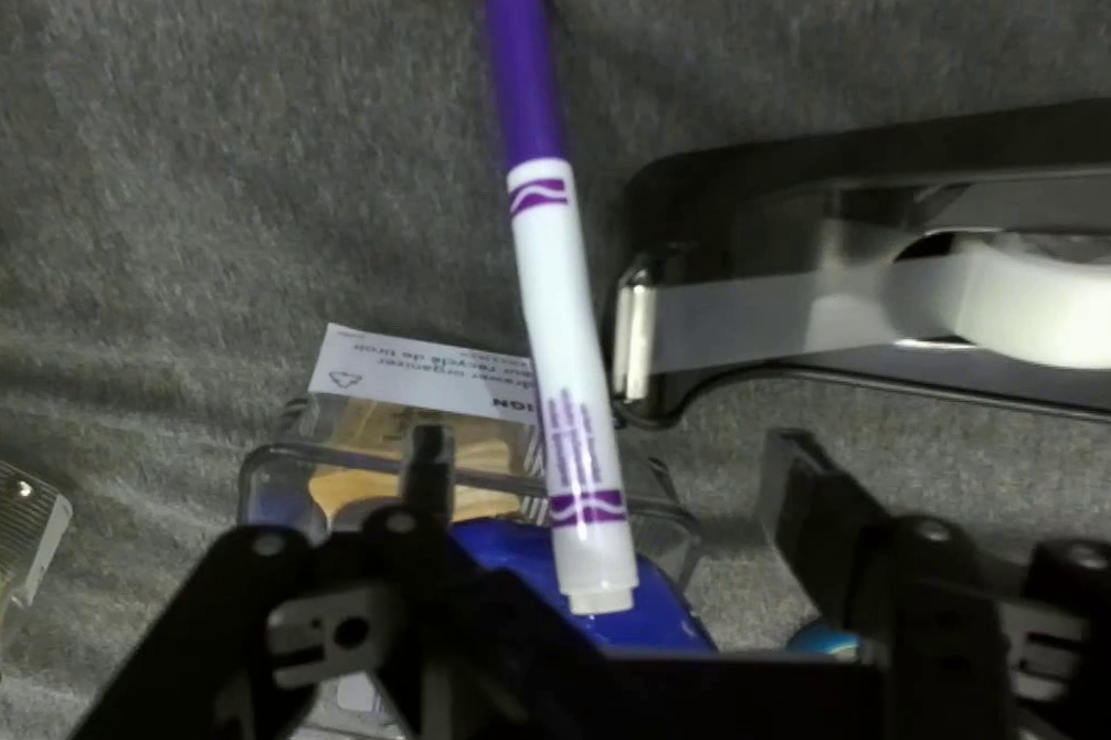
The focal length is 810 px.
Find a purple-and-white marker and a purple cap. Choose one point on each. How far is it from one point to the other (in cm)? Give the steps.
Purple-and-white marker: pixel (596, 570), depth ≈ 16.8 cm
Purple cap: pixel (518, 25), depth ≈ 18.9 cm
Difference across the image ≈ 12.3 cm
Depth difference = 18.9 - 16.8 = 2.1 cm
Distance = √(difference across the image² + depth difference²) = √(12.3² + 2.1²) = 12.5 cm
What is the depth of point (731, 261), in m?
0.162
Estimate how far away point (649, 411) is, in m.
0.177
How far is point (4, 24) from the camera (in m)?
0.209
